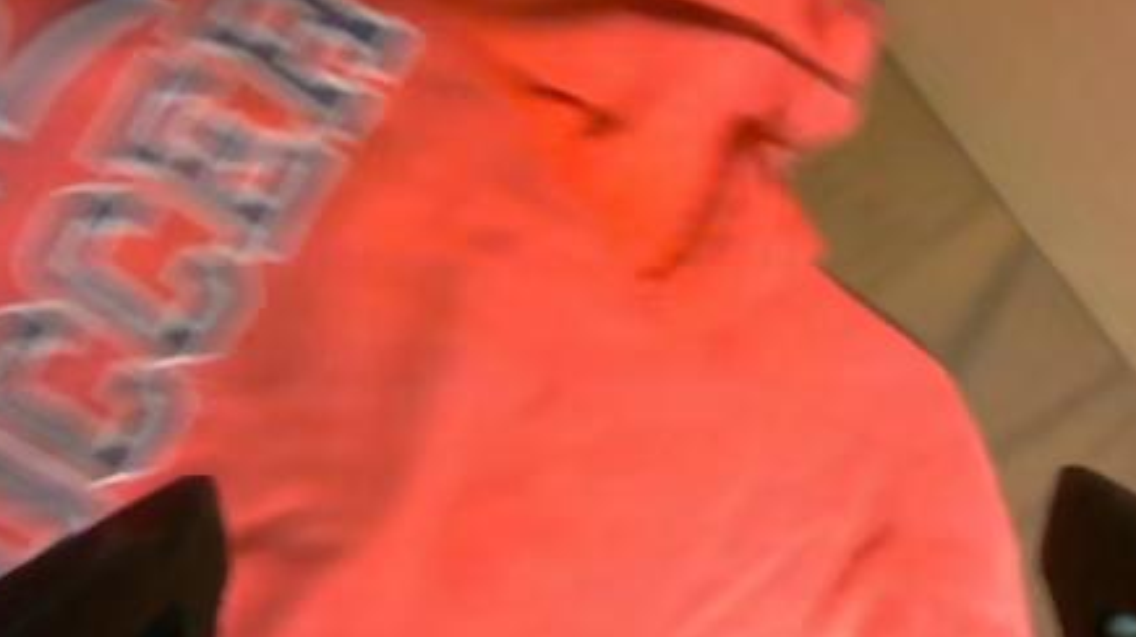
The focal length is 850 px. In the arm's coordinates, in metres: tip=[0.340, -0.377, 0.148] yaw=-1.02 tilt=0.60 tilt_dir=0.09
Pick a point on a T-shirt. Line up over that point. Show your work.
T-shirt: pixel (581, 288)
Spot straight below the gripper: (470, 405)
Offset right in the image ≈ 0.033 m
Offset up in the image ≈ 0.034 m
Image right, in the arm's axes = (cos(yaw), sin(yaw)) = (cos(-1.02), sin(-1.02)) = (0.523, -0.852)
Image up, in the arm's axes = (-sin(yaw), cos(yaw)) = (0.852, 0.523)
Move = offset right · image right + offset up · image up = 0.033 · (0.523, -0.852) + 0.034 · (0.852, 0.523) = (0.046, -0.010) m
Target = tip + move = (0.340, -0.377) + (0.046, -0.010) = (0.386, -0.387) m
Length of the move = √(0.046² + (-0.010)²) = 0.047 m
Already lined up (within 0.02 m)? 0.047 ≥ 0.02, so no
